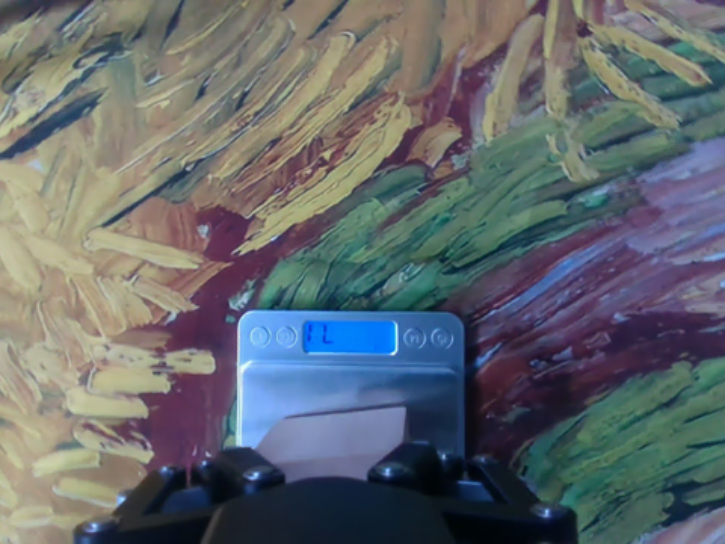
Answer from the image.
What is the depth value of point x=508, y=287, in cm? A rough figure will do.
31 cm
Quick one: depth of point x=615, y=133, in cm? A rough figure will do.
31 cm
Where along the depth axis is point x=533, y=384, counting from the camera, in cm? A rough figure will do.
31 cm
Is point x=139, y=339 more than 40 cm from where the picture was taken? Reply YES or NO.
NO
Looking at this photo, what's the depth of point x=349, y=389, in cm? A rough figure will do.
30 cm
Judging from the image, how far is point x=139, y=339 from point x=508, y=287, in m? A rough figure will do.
0.17 m
